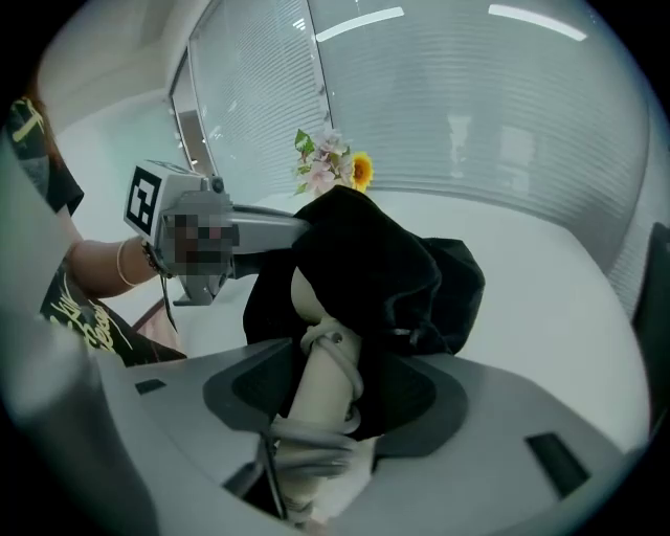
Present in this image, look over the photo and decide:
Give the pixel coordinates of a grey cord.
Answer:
(352, 362)

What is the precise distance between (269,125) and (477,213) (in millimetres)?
855

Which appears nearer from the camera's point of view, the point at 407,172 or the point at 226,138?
the point at 407,172

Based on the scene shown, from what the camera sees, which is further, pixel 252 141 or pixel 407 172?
pixel 252 141

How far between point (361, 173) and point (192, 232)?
35.2 cm

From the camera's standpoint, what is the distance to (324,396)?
61mm

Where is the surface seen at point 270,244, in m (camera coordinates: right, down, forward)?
(-0.056, -0.017, 0.127)

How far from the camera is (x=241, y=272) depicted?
0.178m

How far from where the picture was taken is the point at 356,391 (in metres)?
0.067

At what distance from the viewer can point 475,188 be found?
0.342 meters

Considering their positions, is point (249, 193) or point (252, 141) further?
point (249, 193)

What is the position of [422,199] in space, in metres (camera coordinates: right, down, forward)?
(0.239, -0.180, 0.388)

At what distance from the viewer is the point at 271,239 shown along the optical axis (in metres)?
0.126

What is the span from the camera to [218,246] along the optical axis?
11.7cm

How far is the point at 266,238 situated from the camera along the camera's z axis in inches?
4.87

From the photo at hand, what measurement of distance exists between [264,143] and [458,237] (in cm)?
87.4

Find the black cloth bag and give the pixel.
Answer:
(392, 262)

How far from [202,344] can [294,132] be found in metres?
0.737

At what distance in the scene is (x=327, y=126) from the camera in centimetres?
44.0
